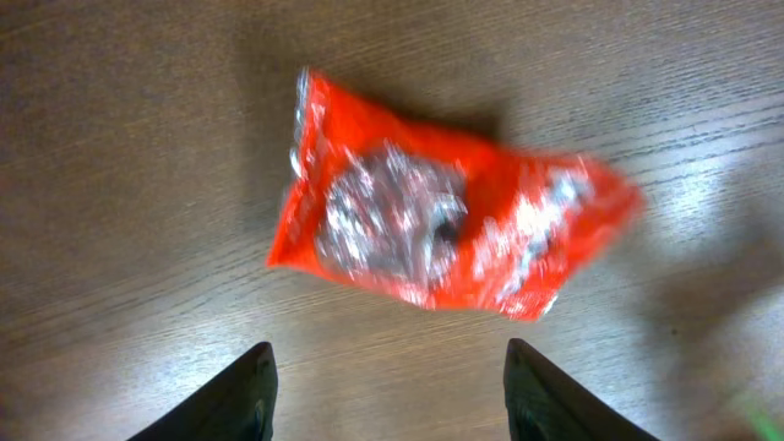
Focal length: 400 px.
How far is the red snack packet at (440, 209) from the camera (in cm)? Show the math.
Real size ≈ 15.5 cm
Edge pixels: (296, 170), (596, 252)
Size in pixels = √((596 - 296)² + (252 - 170)²) = 311 px
Depth = focal length · real size / size in pixels = 400 · 15.5 / 311 = 19.9 cm
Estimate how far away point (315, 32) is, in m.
0.19
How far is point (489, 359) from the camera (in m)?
0.28
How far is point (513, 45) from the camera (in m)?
0.19
